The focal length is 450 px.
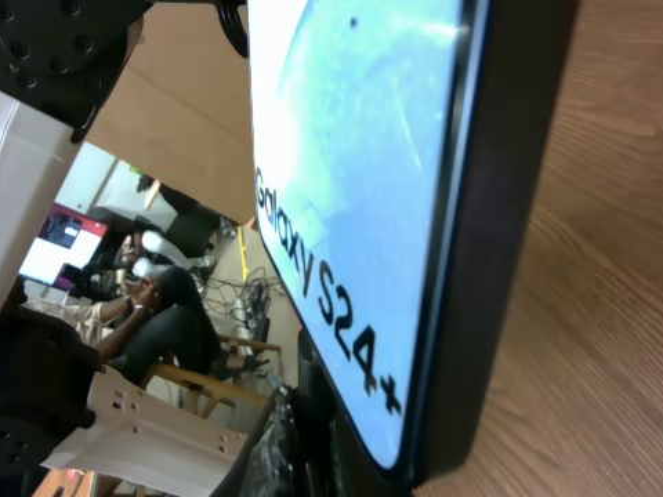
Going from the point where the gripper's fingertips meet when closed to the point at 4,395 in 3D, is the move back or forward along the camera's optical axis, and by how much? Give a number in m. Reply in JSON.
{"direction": "forward", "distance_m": 0.172}

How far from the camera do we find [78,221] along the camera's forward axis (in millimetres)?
2486

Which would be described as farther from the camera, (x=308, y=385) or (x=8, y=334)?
(x=8, y=334)

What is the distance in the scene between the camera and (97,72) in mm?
194

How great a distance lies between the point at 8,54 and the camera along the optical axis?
17.8 centimetres

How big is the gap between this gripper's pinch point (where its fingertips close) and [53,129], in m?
0.189

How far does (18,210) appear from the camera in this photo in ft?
0.724

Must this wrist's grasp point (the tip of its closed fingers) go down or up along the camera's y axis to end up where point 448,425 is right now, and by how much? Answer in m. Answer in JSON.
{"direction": "up", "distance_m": 0.017}

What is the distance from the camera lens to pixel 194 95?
0.751 meters

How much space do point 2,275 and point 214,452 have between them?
221 mm

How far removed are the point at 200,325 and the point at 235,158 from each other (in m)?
1.171

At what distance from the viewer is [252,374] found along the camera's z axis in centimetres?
208.4

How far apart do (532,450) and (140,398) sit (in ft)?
1.122

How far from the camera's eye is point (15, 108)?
19.5cm

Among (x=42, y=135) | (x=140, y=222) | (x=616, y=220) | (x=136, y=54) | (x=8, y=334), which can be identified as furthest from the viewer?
(x=140, y=222)

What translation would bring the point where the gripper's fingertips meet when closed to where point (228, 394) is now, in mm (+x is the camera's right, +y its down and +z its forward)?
(-430, 577, 1780)

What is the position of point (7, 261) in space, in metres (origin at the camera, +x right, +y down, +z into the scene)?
(-0.173, 0.007, 0.235)

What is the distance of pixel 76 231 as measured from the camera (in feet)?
8.129

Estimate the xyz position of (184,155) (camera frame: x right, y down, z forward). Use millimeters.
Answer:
(-261, -166, 792)

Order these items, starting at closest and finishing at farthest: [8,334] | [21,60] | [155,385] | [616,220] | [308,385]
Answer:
[308,385] → [21,60] → [8,334] → [616,220] → [155,385]

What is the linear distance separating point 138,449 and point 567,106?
1.876 ft

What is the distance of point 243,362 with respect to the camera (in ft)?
6.580

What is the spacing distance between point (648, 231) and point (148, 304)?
1.762 metres

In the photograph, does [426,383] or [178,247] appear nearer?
[426,383]

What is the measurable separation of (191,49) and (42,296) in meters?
2.241

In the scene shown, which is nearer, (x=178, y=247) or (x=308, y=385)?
(x=308, y=385)

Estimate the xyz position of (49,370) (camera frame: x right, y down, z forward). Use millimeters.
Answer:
(-188, 82, 294)
